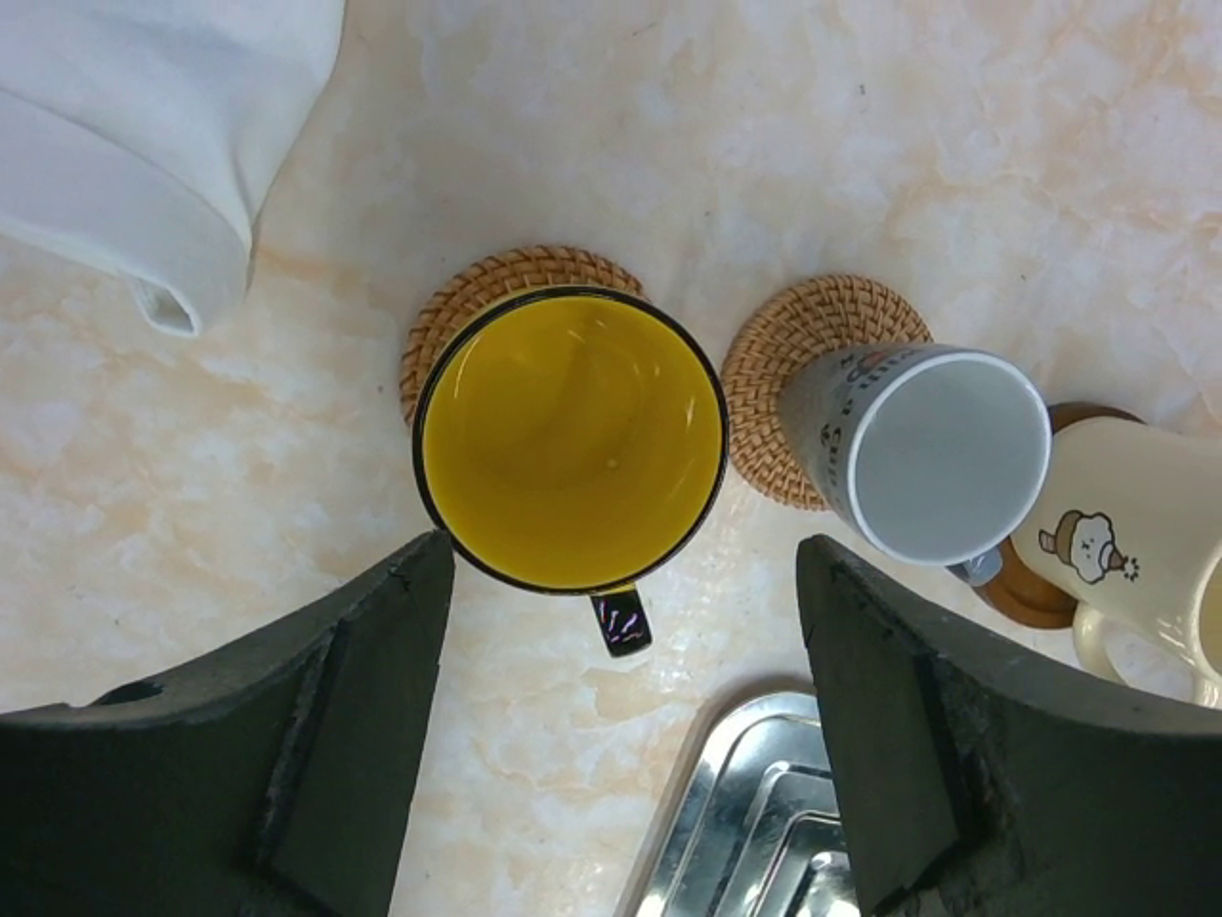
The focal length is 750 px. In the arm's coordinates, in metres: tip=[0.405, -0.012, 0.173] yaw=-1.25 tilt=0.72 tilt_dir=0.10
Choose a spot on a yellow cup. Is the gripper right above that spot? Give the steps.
Yellow cup: at (569, 428)
Going straight down, the gripper lands at: (561, 445)
Error right in the image ≈ 0.004 m
Error up in the image ≈ 0.007 m
Image right, in the arm's axes = (cos(yaw), sin(yaw)) = (cos(-1.25), sin(-1.25)) = (0.315, -0.949)
Image up, in the arm's axes = (-sin(yaw), cos(yaw)) = (0.949, 0.315)
Move = error right * image right + error up * image up = 0.004 * (0.315, -0.949) + 0.007 * (0.949, 0.315) = (0.008, -0.002) m
Goal = tip + move = (0.405, -0.012) + (0.008, -0.002) = (0.413, -0.014) m
Distance to move = sqrt(0.008^2 + (-0.002)^2) = 0.008 m
Lined up (within 0.02 m)? 0.008 < 0.02, so yes
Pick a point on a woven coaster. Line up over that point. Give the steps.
Woven coaster: at (816, 316)
Going straight down, the gripper lands at: (561, 445)
Error right in the image ≈ 0.106 m
Error up in the image ≈ 0.049 m
Image right, in the arm's axes = (cos(yaw), sin(yaw)) = (cos(-1.25), sin(-1.25)) = (0.315, -0.949)
Image up, in the arm's axes = (-sin(yaw), cos(yaw)) = (0.949, 0.315)
Move = error right * image right + error up * image up = 0.106 * (0.315, -0.949) + 0.049 * (0.949, 0.315) = (0.080, -0.085) m
Goal = tip + move = (0.405, -0.012) + (0.080, -0.085) = (0.485, -0.097) m
Distance to move = sqrt(0.080^2 + (-0.085)^2) = 0.117 m
Already lined up (within 0.02 m)? 0.117 >= 0.02, so no
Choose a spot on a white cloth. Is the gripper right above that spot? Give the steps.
White cloth: at (155, 113)
Going straight down, the gripper lands at: (561, 445)
Error right in the image ≈ -0.126 m
Error up in the image ≈ 0.112 m
Image right, in the arm's axes = (cos(yaw), sin(yaw)) = (cos(-1.25), sin(-1.25)) = (0.315, -0.949)
Image up, in the arm's axes = (-sin(yaw), cos(yaw)) = (0.949, 0.315)
Move = error right * image right + error up * image up = -0.126 * (0.315, -0.949) + 0.112 * (0.949, 0.315) = (0.067, 0.155) m
Goal = tip + move = (0.405, -0.012) + (0.067, 0.155) = (0.472, 0.143) m
Distance to move = sqrt(0.067^2 + 0.155^2) = 0.169 m
Lined up (within 0.02 m)? 0.169 >= 0.02, so no
